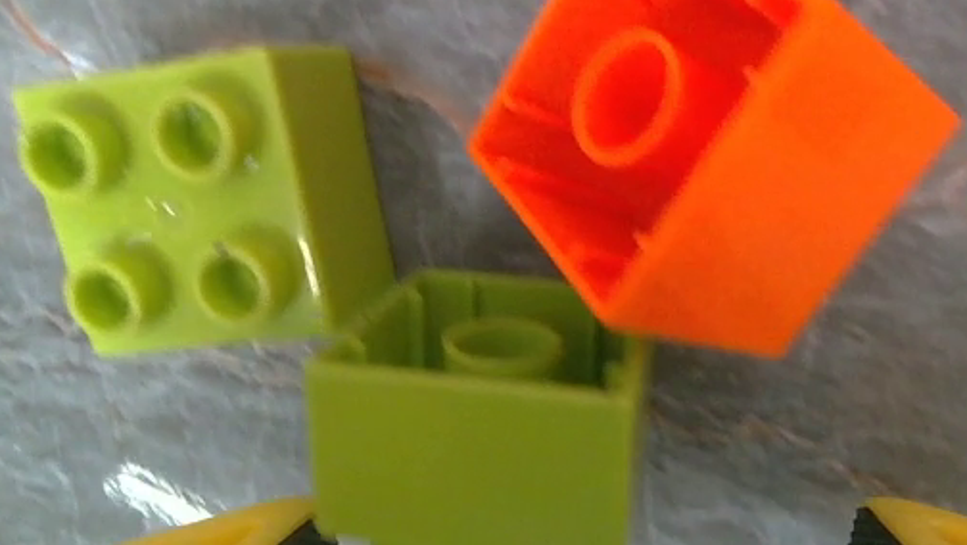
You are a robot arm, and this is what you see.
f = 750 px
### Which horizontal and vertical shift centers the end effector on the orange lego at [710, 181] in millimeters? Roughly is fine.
Right by 10 mm, up by 51 mm

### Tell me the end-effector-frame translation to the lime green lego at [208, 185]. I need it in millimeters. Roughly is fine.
Left by 41 mm, up by 44 mm, forward by 7 mm

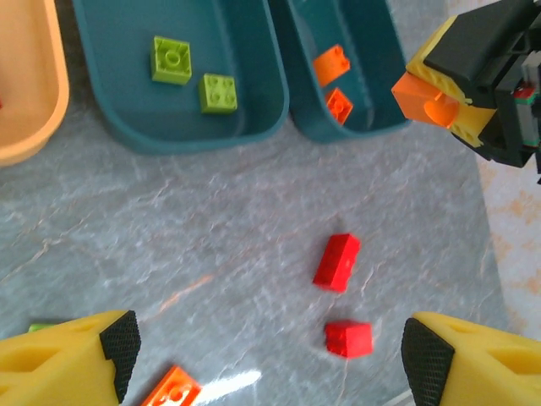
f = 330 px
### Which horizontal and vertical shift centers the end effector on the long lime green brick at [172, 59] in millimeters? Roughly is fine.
Left by 92 mm, up by 59 mm

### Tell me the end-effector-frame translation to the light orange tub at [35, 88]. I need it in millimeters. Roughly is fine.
Left by 184 mm, up by 41 mm, forward by 198 mm

